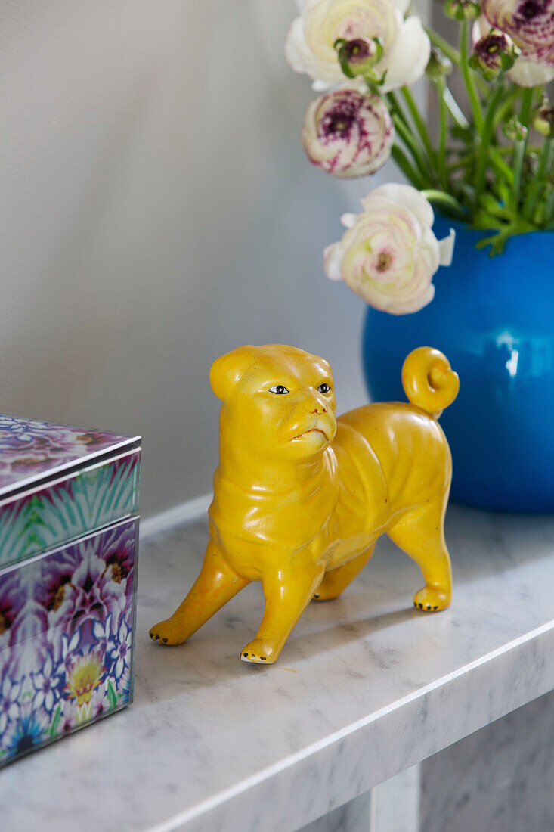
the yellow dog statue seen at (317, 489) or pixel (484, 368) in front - the yellow dog statue seen at (317, 489)
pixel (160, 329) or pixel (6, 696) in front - pixel (6, 696)
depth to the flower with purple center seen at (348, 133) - 74.5 centimeters
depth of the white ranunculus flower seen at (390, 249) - 74.4 centimeters
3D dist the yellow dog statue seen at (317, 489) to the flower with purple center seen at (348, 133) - 19.8 centimeters
